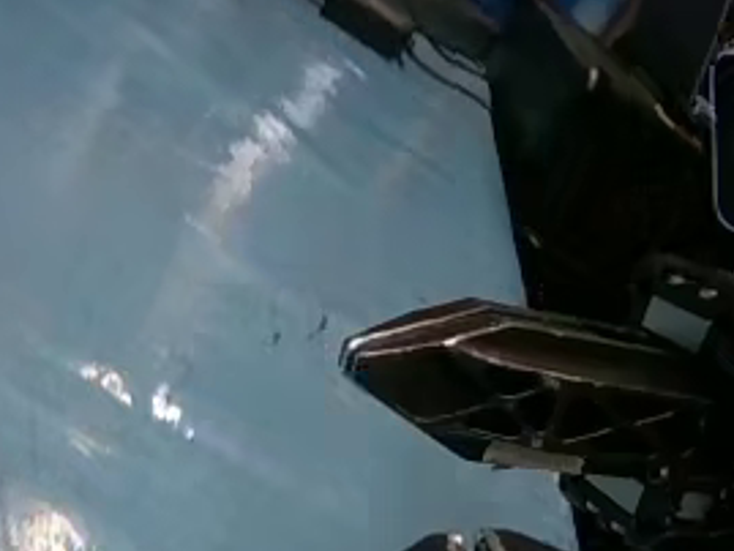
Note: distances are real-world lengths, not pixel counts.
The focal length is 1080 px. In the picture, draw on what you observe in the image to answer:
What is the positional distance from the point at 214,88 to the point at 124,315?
0.804 feet

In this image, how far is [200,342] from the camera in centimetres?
35.1

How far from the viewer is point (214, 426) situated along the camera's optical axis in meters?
0.314

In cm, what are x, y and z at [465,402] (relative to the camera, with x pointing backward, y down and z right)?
(-19.4, 2.3, 1.8)

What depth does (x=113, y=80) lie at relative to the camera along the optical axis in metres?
0.496

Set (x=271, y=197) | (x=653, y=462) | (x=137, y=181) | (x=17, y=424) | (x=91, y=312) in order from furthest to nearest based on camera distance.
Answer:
(x=271, y=197) → (x=137, y=181) → (x=91, y=312) → (x=17, y=424) → (x=653, y=462)

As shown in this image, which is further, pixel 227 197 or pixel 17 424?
pixel 227 197

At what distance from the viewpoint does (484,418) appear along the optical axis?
0.645 ft

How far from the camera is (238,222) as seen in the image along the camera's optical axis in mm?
446

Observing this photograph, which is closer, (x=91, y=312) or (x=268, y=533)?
(x=268, y=533)

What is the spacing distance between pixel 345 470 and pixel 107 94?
0.746ft

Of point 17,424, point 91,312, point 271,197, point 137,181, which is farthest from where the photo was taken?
point 271,197

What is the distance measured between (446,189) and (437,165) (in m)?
0.039

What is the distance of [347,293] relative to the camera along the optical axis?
0.449 meters

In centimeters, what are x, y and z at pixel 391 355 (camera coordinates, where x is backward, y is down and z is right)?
(-18.6, 1.4, 0.4)

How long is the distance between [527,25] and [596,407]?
0.836 meters

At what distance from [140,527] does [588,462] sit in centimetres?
11.5

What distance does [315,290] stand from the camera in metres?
0.434

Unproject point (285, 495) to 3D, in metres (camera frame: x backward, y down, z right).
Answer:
(-0.306, 0.064, -0.024)

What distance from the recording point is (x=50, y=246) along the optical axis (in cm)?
35.0

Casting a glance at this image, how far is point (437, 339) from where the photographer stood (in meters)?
0.189

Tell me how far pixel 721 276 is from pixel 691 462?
1.53 inches

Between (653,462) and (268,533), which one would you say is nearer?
(653,462)
